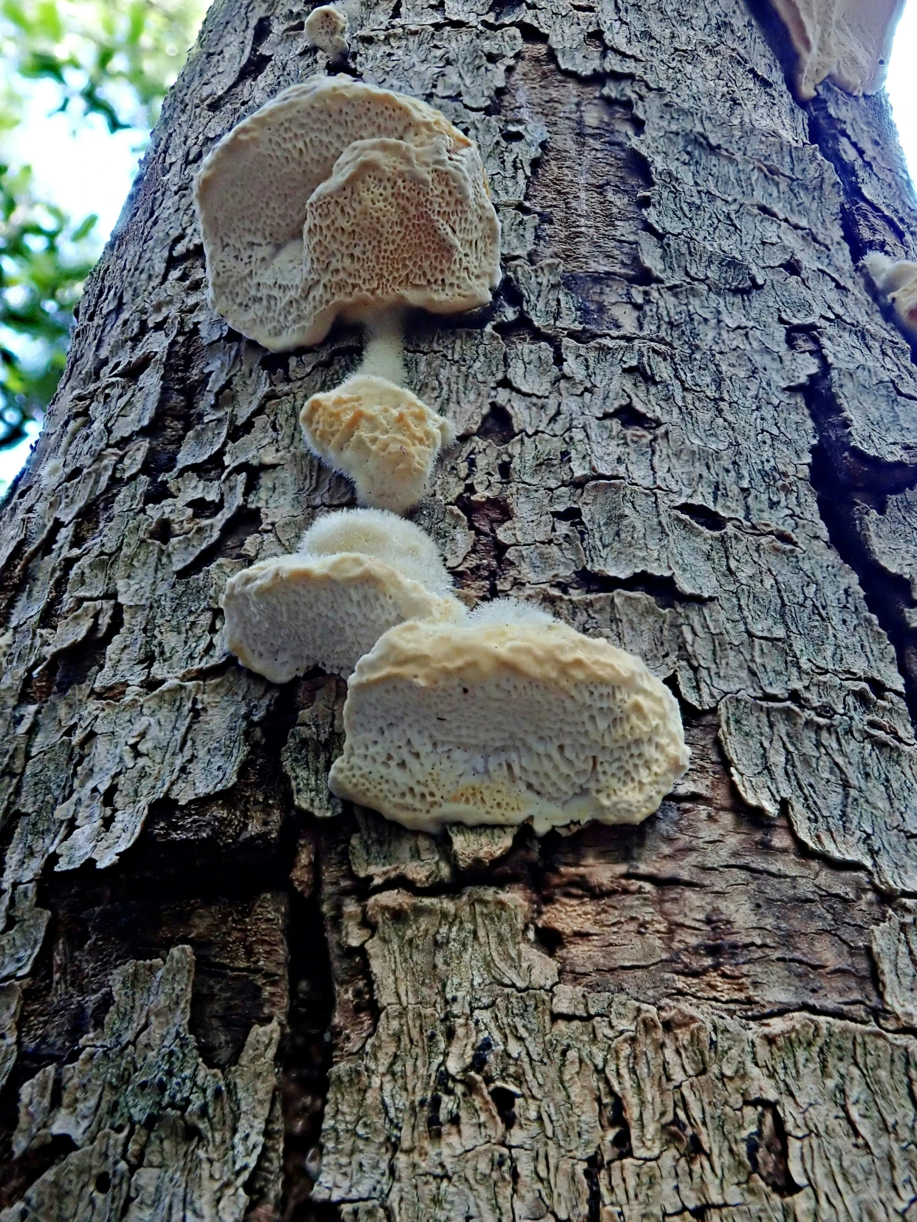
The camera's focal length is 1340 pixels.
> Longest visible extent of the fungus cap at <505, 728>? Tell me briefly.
7.5 cm end to end.
